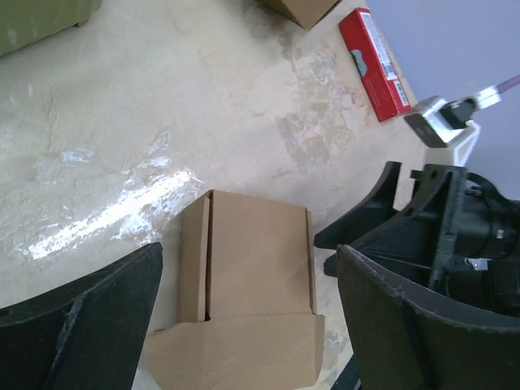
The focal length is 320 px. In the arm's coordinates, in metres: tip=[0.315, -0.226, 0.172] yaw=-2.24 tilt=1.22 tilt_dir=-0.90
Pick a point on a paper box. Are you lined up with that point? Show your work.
Paper box: at (305, 12)
Spot straight below the gripper: (155, 272)
Gap right in the image ≈ 0.121 m
Gap up in the image ≈ 0.301 m
Image right, in the arm's axes = (cos(yaw), sin(yaw)) = (cos(-2.24), sin(-2.24)) = (-0.620, -0.784)
Image up, in the arm's axes = (-sin(yaw), cos(yaw)) = (0.784, -0.620)
Move = gap right * image right + gap up * image up = 0.121 * (-0.620, -0.784) + 0.301 * (0.784, -0.620) = (0.161, -0.281) m
New position = tip + move = (0.315, -0.226) + (0.161, -0.281) = (0.476, -0.507) m
Distance to move = sqrt(0.161^2 + (-0.281)^2) = 0.324 m
Lined up (within 0.02 m)? 0.324 >= 0.02, so no
